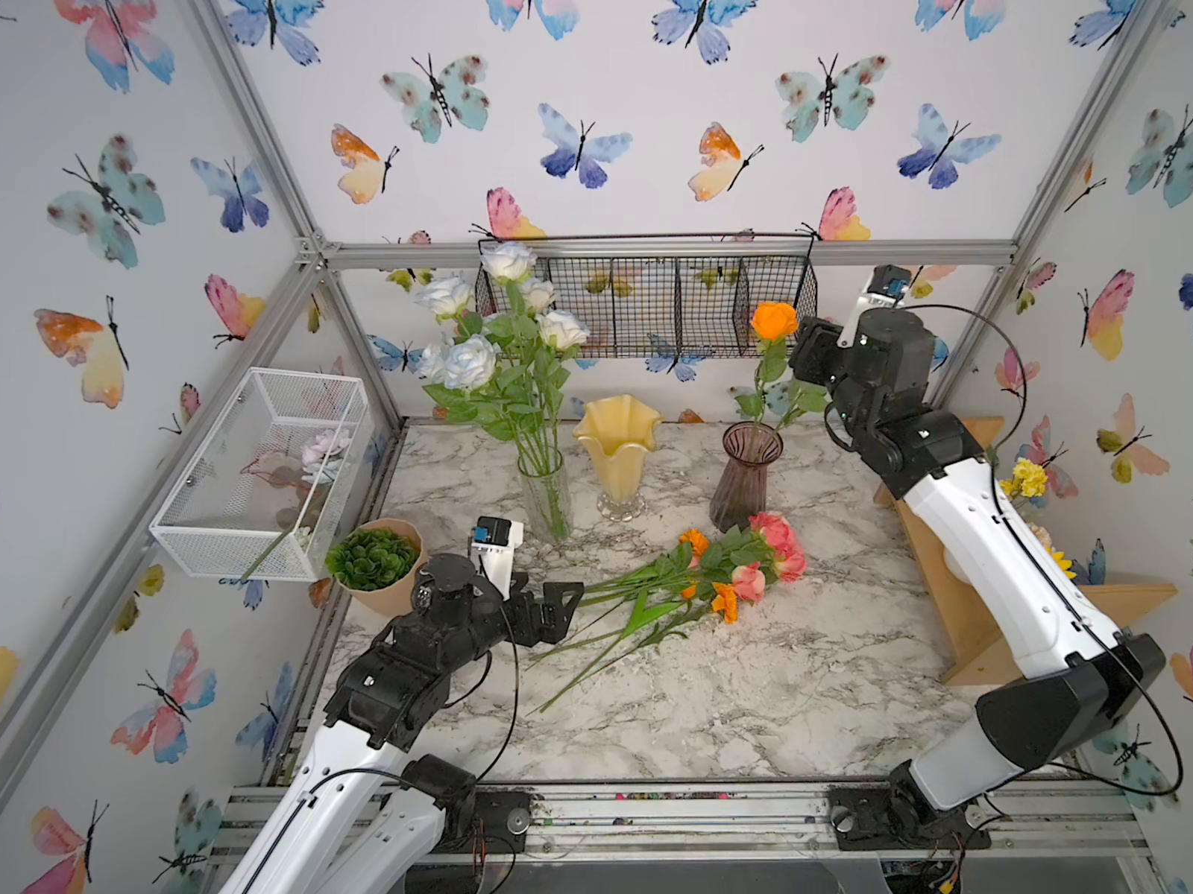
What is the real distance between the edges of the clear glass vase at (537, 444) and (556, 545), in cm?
20.5
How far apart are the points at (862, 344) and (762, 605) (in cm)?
55.4
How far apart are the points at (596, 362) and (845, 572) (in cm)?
62.9
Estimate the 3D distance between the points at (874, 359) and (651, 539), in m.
0.61
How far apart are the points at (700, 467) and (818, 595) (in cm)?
34.4
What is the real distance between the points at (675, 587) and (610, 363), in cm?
48.2
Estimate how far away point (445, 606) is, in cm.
53.0
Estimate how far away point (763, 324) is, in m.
0.87
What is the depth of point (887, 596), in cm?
97.3
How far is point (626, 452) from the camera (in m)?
0.88
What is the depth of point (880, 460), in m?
0.52
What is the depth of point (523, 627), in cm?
63.1
